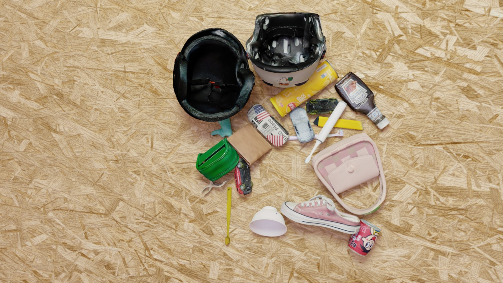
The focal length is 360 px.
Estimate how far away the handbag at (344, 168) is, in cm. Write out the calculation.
Edges: (338, 141), (373, 212)
Actual span parallel to the image plane: about 23.8 cm
Span in pixels = sqrt((373 - 338)^2 + (212 - 141)^2) = 79 px
Depth = focal length * actual span / span in pixels = 360 * 23.8 / 79 = 108.5 cm
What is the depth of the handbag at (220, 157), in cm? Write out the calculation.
Edges: (199, 172), (235, 150)
Actual span parallel to the image plane: about 13.6 cm
Span in pixels = sqrt((235 - 199)^2 + (172 - 150)^2) = 42 px
Depth = focal length * actual span / span in pixels = 360 * 13.6 / 42 = 116.6 cm
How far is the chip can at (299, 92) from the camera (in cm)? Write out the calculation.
Edges: (275, 108), (333, 67)
Actual span parallel to the image plane: about 22.0 cm
Span in pixels = sqrt((333 - 275)^2 + (108 - 67)^2) = 71 px
Depth = focal length * actual span / span in pixels = 360 * 22.0 / 71 = 111.5 cm
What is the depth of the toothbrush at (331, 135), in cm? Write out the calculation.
Edges: (289, 138), (343, 132)
Actual span parallel to the image plane: about 17.2 cm
Span in pixels = sqrt((343 - 289)^2 + (138 - 132)^2) = 54 px
Depth = focal length * actual span / span in pixels = 360 * 17.2 / 54 = 114.7 cm
